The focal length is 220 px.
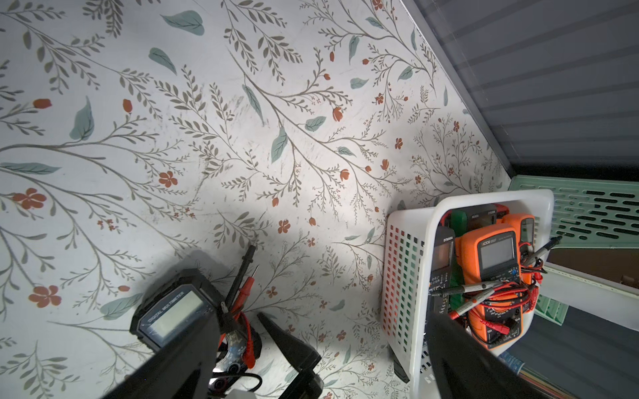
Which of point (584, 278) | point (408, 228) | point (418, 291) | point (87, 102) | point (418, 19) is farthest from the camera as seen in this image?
point (584, 278)

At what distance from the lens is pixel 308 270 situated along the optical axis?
11.85 inches

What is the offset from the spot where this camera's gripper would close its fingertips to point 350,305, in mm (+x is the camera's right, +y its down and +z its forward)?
(48, 103, 250)

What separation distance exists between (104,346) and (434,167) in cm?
47.6

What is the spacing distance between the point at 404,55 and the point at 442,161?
17.9cm

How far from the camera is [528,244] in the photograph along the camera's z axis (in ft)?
1.249

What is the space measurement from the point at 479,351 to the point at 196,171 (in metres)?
0.240

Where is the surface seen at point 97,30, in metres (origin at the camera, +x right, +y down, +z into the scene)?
(-0.174, -0.124, 0.176)

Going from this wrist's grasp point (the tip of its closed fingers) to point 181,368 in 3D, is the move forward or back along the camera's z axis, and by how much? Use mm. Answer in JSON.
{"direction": "back", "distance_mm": 21}

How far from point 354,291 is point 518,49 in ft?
1.390

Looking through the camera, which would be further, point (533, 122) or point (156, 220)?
point (533, 122)

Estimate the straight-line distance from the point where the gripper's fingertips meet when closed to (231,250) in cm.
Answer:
18.2

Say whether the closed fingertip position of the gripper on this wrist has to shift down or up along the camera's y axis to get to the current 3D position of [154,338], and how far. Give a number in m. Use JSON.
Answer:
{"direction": "down", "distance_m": 0.066}

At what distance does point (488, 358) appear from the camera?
68 millimetres

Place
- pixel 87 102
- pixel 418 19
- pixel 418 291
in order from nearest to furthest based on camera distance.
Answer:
pixel 87 102
pixel 418 291
pixel 418 19

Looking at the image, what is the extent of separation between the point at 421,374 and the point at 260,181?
0.330 meters

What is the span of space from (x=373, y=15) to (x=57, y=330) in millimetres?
453

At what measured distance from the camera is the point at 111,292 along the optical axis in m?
0.203

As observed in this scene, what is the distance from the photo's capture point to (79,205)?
18.5 centimetres

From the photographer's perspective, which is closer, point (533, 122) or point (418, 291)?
point (418, 291)

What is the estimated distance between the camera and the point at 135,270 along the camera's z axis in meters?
0.210

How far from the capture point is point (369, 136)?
1.037 feet

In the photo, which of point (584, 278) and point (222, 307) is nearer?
point (222, 307)

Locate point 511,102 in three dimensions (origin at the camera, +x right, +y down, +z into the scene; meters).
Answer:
(0.357, -0.168, 0.416)

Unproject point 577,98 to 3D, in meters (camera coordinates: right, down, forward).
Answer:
(0.407, -0.150, 0.352)

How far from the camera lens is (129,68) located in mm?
188

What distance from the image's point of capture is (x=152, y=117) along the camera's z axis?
0.200 m
